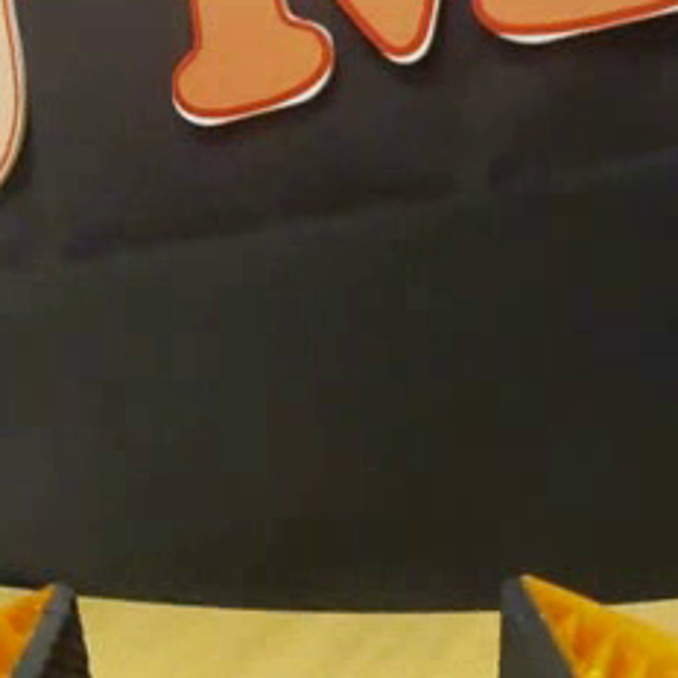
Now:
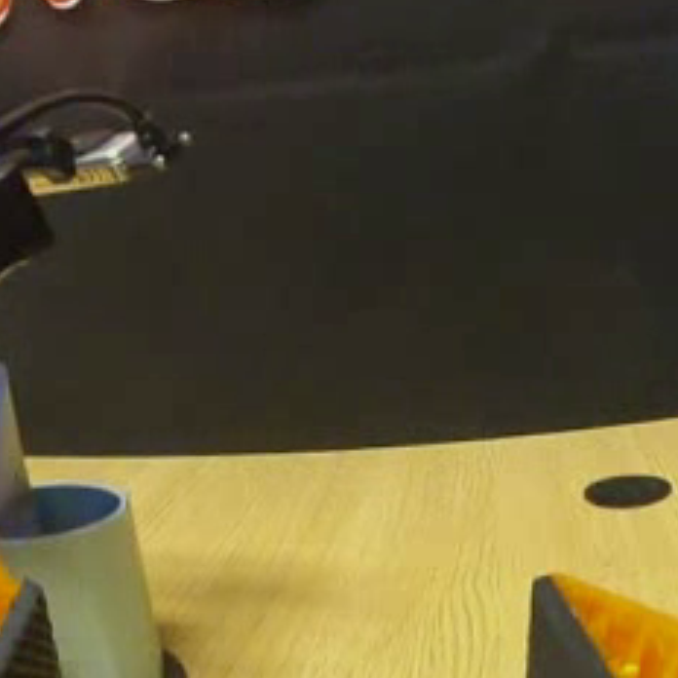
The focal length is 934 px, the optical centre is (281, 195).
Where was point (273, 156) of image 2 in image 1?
out of view
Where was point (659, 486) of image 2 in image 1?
out of view
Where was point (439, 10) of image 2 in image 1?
out of view
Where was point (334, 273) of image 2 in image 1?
out of view
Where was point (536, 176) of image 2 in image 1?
out of view
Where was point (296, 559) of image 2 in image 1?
out of view
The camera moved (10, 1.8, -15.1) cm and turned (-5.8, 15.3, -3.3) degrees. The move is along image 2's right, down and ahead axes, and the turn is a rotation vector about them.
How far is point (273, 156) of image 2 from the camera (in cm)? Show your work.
In image 1: out of view, so can't triangulate
Depth by eye: about 64.1 cm
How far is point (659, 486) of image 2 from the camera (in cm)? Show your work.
In image 1: out of view, so can't triangulate
Depth by eye: about 47.6 cm
